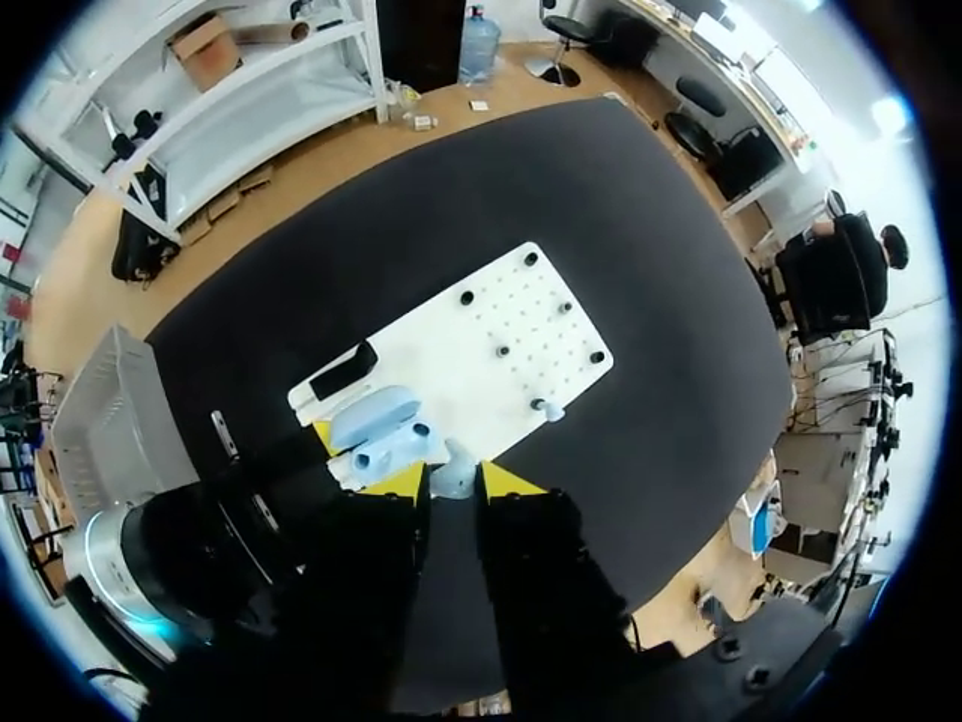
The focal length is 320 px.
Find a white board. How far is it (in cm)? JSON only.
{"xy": [475, 391], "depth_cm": 29.2}
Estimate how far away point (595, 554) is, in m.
0.28
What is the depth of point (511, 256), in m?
0.32
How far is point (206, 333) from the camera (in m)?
0.28
